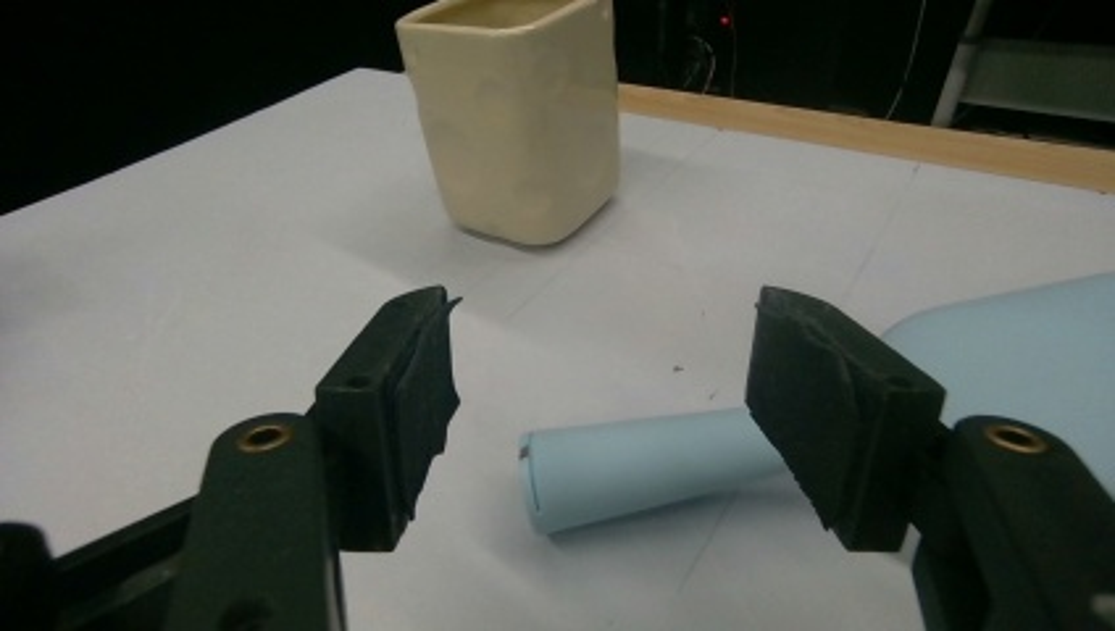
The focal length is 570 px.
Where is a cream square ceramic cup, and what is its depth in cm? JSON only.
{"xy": [508, 59], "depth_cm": 22.4}
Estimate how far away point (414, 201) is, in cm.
34.8
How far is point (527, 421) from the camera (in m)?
0.210
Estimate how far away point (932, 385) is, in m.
0.070
